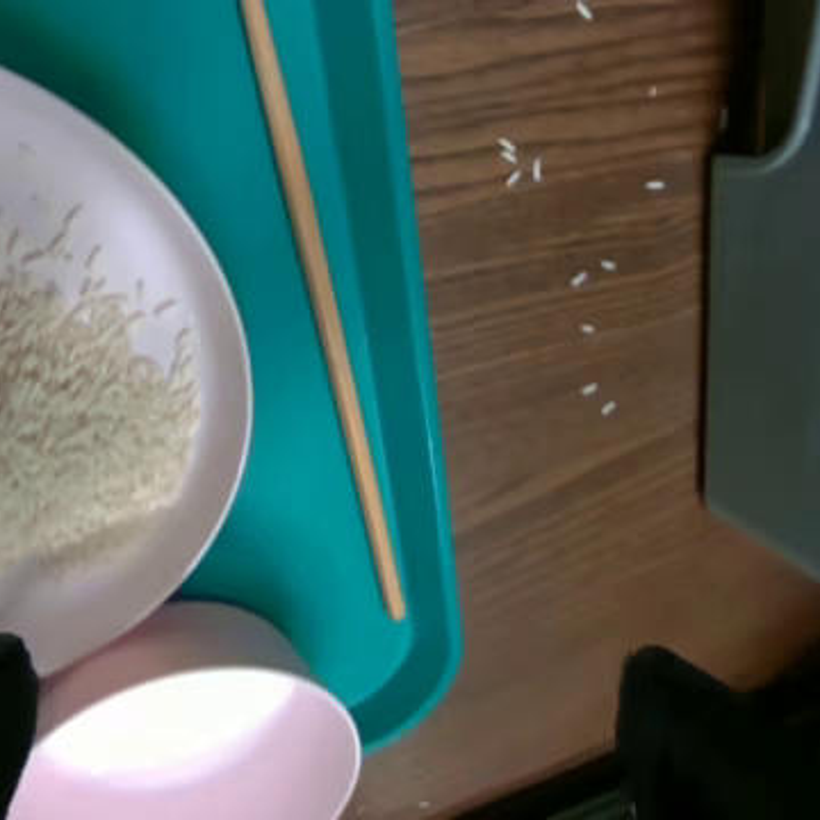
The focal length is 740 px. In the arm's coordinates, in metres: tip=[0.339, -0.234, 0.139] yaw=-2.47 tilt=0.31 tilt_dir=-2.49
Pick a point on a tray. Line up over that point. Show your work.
Tray: pixel (142, 60)
Going straight down, the gripper lands at: (183, 327)
Offset right in the image ≈ -0.004 m
Offset up in the image ≈ 0.069 m
Image right, in the arm's axes = (cos(yaw), sin(yaw)) = (cos(-2.47), sin(-2.47)) = (-0.783, -0.622)
Image up, in the arm's axes = (-sin(yaw), cos(yaw)) = (0.622, -0.783)
Move = offset right × image right + offset up × image up = -0.004 × (-0.783, -0.622) + 0.069 × (0.622, -0.783) = (0.046, -0.052) m
Goal = tip + move = (0.339, -0.234) + (0.046, -0.052) = (0.385, -0.286) m
Distance to move = √(0.046² + (-0.052)²) = 0.069 m
Lined up before the move (within 0.02 m)? 0.069 ≥ 0.02, so no
